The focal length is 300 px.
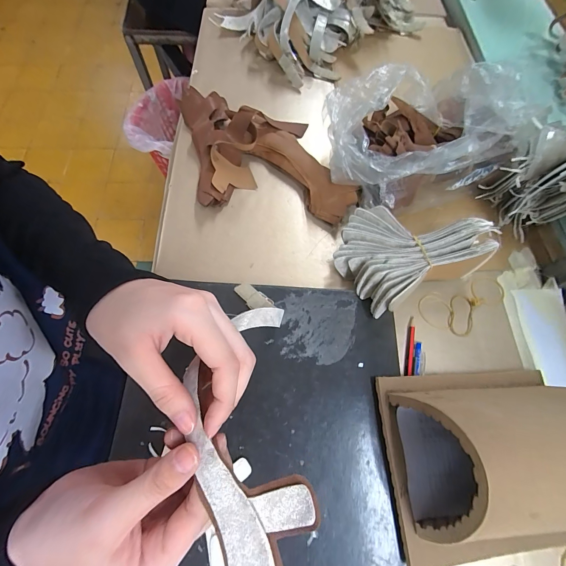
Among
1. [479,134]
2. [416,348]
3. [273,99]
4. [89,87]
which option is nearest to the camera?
[416,348]

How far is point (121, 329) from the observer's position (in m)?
0.18

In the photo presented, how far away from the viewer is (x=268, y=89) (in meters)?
0.53

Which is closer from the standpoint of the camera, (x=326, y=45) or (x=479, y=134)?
(x=479, y=134)

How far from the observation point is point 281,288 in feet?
1.21

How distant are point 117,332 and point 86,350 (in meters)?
0.21

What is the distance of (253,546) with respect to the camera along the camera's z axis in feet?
0.50

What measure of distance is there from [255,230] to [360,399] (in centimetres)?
25.6

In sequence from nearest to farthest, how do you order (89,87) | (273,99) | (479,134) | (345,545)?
(345,545) → (479,134) → (273,99) → (89,87)

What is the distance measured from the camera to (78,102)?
140.1 centimetres

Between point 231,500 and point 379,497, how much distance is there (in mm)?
197

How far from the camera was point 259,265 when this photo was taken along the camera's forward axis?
0.41 m

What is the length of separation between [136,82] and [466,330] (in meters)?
1.75

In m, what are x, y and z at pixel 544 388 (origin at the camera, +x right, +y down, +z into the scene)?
(0.282, 0.114, 0.323)

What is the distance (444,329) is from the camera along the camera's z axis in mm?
379

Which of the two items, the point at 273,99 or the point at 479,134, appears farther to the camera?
the point at 273,99

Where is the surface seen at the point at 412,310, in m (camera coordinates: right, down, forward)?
(0.167, 0.036, 0.386)

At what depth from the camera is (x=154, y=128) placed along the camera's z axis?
3.392ft

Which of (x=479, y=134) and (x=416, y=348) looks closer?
(x=416, y=348)

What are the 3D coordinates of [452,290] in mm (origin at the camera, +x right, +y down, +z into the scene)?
(225, 9, 398)

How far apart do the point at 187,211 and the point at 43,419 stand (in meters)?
0.29

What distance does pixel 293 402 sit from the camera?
12.61 inches

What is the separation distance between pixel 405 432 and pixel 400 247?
20.3cm
